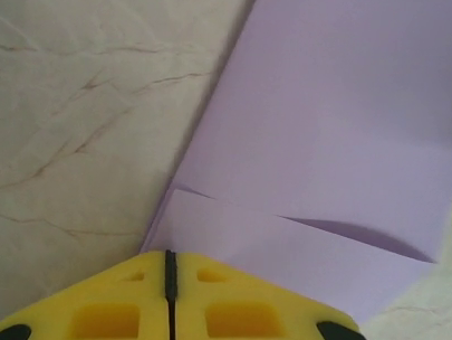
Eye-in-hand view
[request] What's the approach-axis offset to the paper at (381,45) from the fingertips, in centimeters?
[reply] Something like 4.5 centimeters.
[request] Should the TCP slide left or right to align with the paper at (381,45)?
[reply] Hmm, right.
